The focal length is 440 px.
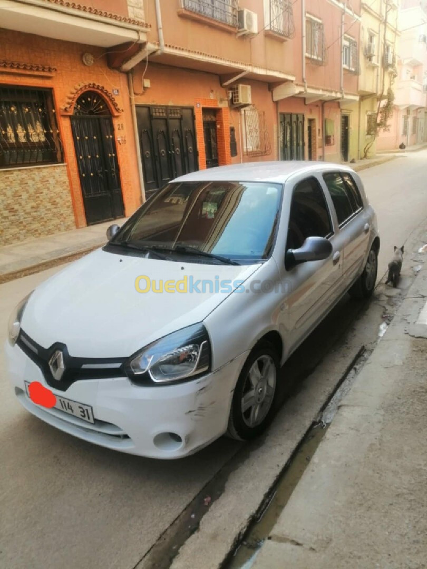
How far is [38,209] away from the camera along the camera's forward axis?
872 cm

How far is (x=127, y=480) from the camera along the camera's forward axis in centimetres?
239

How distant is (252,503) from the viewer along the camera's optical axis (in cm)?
221

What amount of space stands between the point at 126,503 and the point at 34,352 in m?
0.94

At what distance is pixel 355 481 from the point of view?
2191 millimetres

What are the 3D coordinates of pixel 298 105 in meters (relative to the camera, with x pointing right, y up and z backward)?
(3.78, 7.99, -19.44)

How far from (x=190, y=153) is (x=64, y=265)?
264 inches

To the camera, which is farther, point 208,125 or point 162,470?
point 208,125

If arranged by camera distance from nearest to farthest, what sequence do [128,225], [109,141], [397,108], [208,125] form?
[128,225], [109,141], [208,125], [397,108]

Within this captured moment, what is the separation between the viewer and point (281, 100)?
1773 centimetres

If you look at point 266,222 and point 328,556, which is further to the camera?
point 266,222

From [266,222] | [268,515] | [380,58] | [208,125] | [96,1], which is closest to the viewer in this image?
[268,515]

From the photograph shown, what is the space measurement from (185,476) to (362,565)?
3.32ft

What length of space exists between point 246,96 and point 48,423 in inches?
546

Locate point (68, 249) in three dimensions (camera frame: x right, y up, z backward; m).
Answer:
(-2.61, 0.62, -7.84)

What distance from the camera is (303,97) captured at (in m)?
19.4

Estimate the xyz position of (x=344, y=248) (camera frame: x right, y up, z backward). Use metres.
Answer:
(1.14, 0.31, -3.80)

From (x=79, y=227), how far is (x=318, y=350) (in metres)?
7.22

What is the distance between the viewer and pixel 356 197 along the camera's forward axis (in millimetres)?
4496

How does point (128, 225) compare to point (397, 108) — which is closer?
point (128, 225)

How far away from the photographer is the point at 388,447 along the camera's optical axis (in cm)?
242

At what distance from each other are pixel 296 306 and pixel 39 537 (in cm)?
194

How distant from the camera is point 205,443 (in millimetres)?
2250
